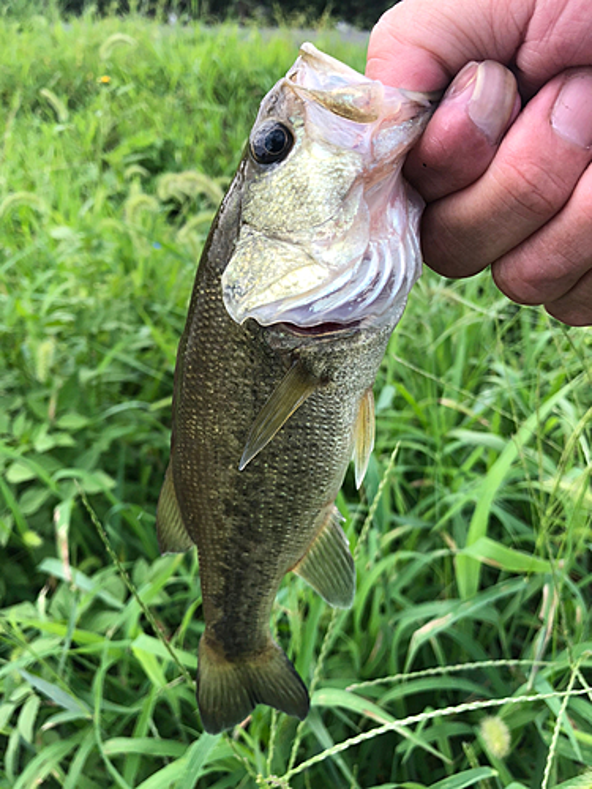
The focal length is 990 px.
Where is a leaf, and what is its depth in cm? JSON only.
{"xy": [491, 491], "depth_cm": 52.2}
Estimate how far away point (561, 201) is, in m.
0.39
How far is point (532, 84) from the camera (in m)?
0.38
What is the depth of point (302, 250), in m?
0.39
